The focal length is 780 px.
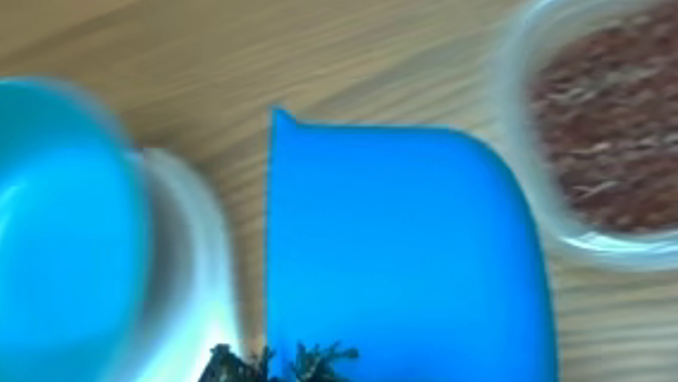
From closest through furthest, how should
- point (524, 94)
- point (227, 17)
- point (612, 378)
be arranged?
1. point (524, 94)
2. point (612, 378)
3. point (227, 17)

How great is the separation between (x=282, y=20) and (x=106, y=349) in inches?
7.89

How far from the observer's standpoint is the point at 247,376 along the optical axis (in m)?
0.085

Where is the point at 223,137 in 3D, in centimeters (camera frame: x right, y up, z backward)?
(-6.5, 3.0, -42.9)

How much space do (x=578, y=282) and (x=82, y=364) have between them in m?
0.237

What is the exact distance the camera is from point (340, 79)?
41.5 centimetres

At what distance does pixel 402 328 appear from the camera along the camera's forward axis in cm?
10.4

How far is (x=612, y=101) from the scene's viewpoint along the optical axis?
324mm

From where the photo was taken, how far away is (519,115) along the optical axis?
312 mm

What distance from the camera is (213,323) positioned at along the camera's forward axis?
38.0 centimetres

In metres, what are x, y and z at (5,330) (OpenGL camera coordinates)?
(-0.173, -0.072, -0.399)

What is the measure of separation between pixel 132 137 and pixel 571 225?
26.0cm

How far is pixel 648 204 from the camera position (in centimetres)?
30.9

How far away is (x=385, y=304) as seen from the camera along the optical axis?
10.5 centimetres

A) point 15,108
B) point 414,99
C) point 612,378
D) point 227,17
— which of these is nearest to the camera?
point 612,378

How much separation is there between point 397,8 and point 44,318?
247mm

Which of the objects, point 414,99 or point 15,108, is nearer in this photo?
point 15,108

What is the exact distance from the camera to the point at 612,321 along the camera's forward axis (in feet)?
1.145

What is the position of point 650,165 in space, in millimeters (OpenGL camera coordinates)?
(122, 11, -313)

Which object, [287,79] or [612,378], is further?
[287,79]

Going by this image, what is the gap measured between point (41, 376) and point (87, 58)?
0.196m

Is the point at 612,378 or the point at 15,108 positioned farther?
the point at 15,108

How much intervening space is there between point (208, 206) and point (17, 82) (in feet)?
0.371
